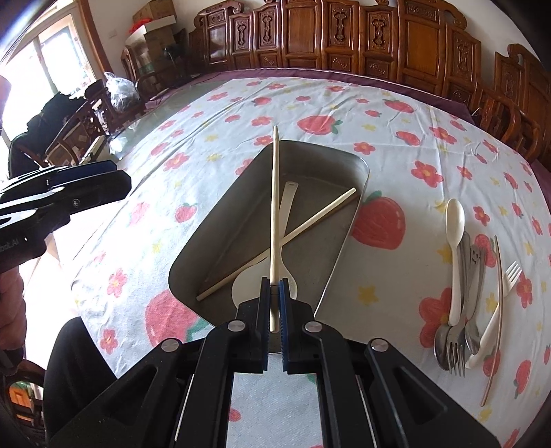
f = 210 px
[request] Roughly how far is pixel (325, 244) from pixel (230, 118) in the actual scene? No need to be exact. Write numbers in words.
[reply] fifteen inches
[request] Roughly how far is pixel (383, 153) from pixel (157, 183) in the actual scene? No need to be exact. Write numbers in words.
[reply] fifteen inches
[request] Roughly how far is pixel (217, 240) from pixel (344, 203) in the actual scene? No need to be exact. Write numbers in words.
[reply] six inches
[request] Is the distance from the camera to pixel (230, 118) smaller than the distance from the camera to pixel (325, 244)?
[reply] nope
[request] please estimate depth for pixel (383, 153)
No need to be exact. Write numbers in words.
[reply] eleven inches
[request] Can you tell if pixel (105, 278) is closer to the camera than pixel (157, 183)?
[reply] yep
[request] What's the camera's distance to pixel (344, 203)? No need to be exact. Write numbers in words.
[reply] nine inches
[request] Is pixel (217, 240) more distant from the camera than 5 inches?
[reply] yep
